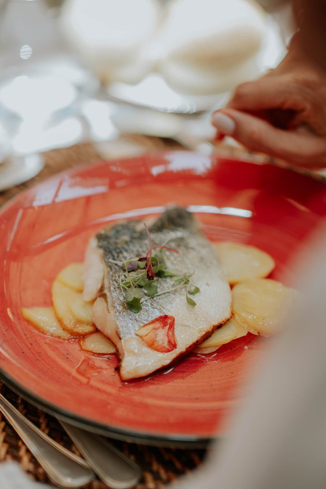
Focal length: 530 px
Prompt: How much is the width of the microgreen sprig (centimeters)?
Response: 5.4

Prompt: Find the depth of the microgreen sprig. (Unit: centimeters)
Response: 39.6

Prompt: Judging by the image, how wide do you think the golden browned potato slice at (261,305) is (centimeters)?
Response: 4.7

Prompt: Along the viewing direction, how far away is the fish fillet (centimeters)?
Response: 38.4

